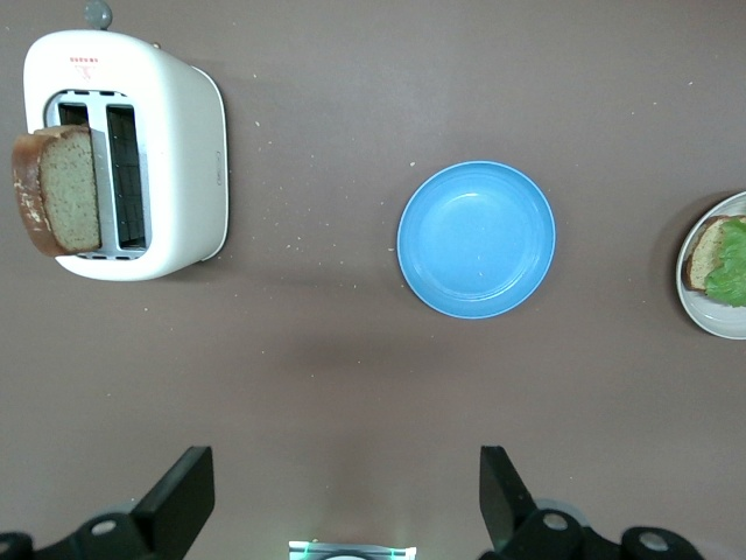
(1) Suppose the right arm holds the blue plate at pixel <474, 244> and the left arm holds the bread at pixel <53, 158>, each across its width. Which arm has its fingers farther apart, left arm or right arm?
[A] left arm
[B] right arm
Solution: [B]
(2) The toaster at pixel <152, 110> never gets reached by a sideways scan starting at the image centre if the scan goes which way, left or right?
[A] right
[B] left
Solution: [A]
